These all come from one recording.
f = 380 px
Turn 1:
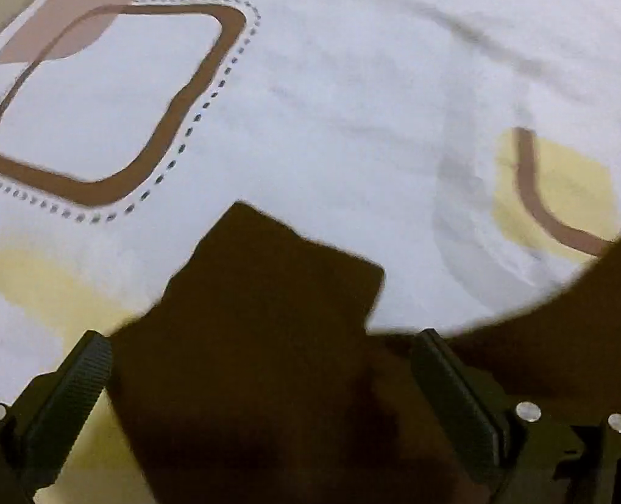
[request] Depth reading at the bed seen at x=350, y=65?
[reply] It's about 21.7cm away.
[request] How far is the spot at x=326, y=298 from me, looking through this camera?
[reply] It's about 16.0cm away.
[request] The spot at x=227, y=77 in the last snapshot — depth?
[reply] That's 22.4cm.
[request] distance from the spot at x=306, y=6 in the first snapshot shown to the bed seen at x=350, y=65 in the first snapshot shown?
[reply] Roughly 8.1cm.
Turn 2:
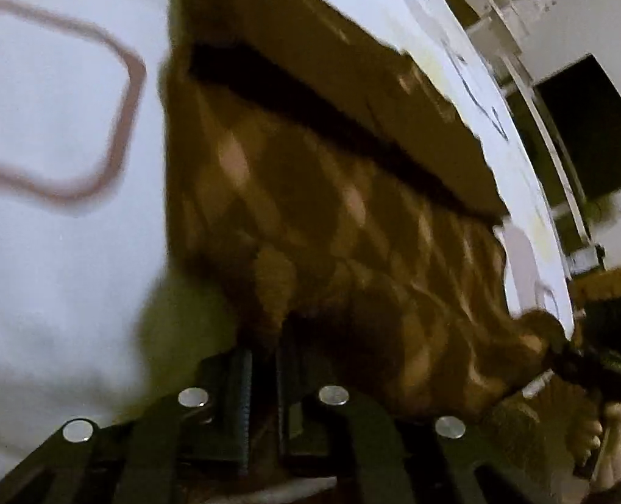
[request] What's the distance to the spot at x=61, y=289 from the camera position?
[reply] The spot at x=61, y=289 sits about 10.3cm away.
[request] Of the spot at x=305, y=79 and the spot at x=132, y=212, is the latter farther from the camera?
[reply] no
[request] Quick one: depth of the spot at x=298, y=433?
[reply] It's roughly 7.2cm from the lens.
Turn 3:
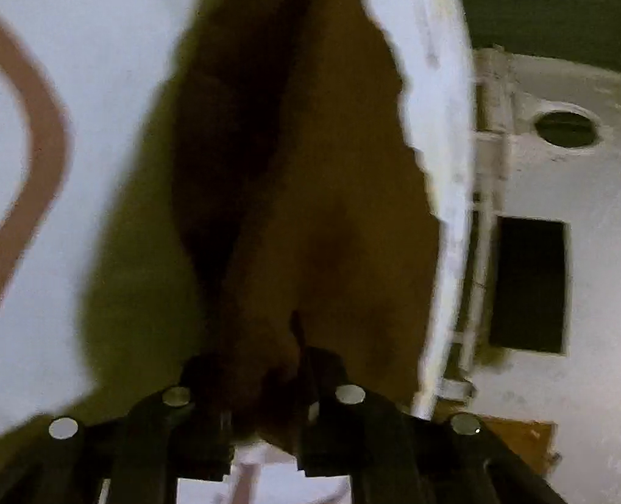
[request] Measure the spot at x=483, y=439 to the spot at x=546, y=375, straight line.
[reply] Around 219.8cm.
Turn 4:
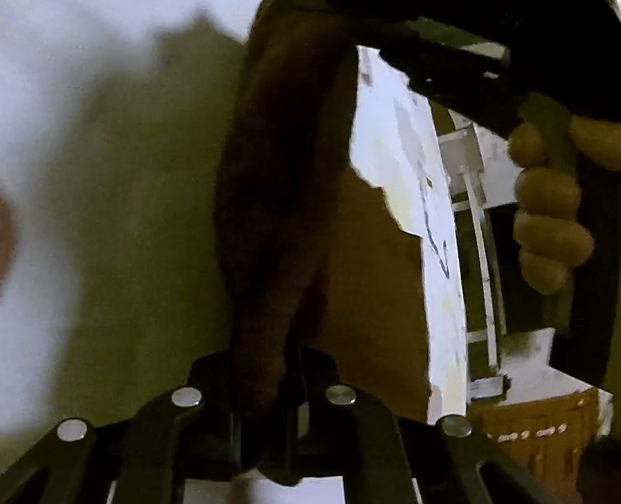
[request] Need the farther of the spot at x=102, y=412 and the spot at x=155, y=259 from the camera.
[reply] The spot at x=155, y=259, by depth.
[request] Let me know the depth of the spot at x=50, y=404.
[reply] Estimated at 9.1cm.
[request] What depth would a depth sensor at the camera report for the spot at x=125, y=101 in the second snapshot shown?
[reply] Its depth is about 13.8cm.
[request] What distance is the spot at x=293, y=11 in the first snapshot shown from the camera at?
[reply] That's 24.5cm.
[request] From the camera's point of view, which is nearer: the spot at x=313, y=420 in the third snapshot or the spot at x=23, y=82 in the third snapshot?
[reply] The nearer one is the spot at x=23, y=82 in the third snapshot.
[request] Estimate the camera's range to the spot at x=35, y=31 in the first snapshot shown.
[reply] Roughly 28.6cm.
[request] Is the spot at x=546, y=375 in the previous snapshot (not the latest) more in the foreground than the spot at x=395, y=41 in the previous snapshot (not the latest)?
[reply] no
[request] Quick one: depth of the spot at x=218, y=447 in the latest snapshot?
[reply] The spot at x=218, y=447 in the latest snapshot sits about 6.9cm away.
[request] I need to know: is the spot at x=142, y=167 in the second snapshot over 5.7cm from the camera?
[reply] yes
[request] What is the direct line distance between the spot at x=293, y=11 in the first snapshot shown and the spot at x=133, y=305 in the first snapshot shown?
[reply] Best guess: 23.8cm.
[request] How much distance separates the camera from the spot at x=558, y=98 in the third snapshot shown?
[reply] It's roughly 241.3cm from the lens.
